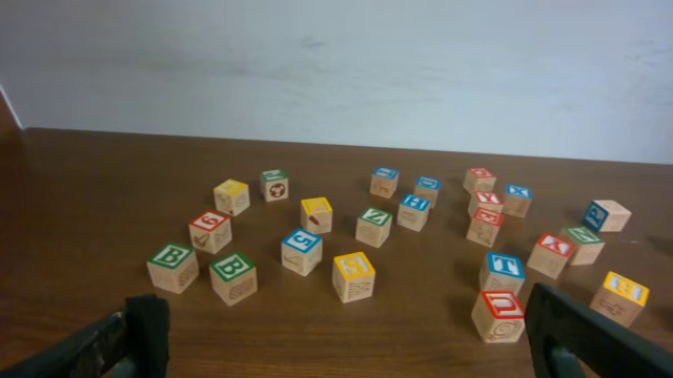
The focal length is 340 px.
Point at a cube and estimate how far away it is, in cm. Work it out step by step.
Location: (232, 269)
Endpoints: (213, 288), (255, 267)
Size in the image = √((255 − 213)² + (288 − 267)²) = 47 px
Physical size ≈ 4.2 cm
Distance = focal length × physical size ÷ size in the image = 340 × 4.2 ÷ 47 = 30.4 cm
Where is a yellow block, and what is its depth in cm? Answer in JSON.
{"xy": [617, 284], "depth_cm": 30.9}
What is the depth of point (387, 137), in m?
0.616
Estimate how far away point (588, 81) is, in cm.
56.3
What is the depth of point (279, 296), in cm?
31.3
